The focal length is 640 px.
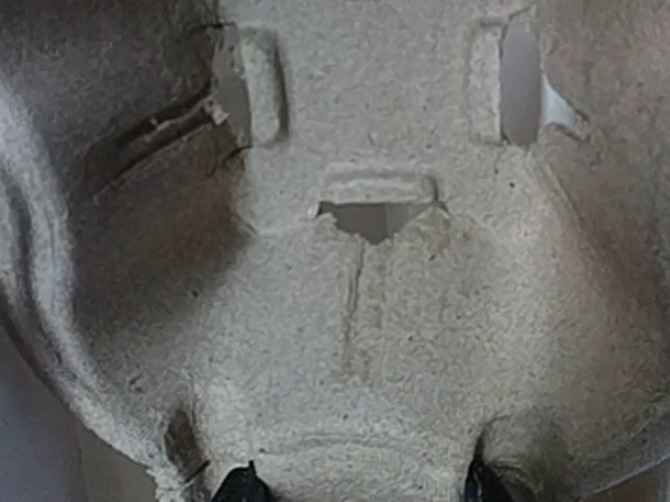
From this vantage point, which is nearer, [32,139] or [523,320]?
[32,139]

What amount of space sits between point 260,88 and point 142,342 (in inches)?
1.77

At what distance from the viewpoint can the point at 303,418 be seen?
0.09 meters

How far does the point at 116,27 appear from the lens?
8.1cm

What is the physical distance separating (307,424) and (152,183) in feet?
0.14

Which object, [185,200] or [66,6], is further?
[185,200]

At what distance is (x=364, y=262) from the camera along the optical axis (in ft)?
0.35

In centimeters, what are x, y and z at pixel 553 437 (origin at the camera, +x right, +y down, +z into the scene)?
(3.3, 2.9, 9.2)

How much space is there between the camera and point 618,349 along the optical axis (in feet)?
0.29

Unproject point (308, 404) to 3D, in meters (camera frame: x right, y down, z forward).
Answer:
(-0.004, 0.023, 0.094)

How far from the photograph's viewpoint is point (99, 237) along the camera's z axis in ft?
0.29

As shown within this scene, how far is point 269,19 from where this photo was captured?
9.4 cm

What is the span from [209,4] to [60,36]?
0.03 meters

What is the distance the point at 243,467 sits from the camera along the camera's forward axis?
0.311 feet

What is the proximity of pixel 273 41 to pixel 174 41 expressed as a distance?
0.02 meters

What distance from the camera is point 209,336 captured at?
10.2cm

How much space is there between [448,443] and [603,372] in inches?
1.03

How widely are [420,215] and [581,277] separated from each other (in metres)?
0.03

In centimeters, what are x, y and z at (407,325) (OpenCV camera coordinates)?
(1.1, 1.2, 10.0)

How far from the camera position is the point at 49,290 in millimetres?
83

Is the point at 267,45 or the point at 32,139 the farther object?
the point at 267,45
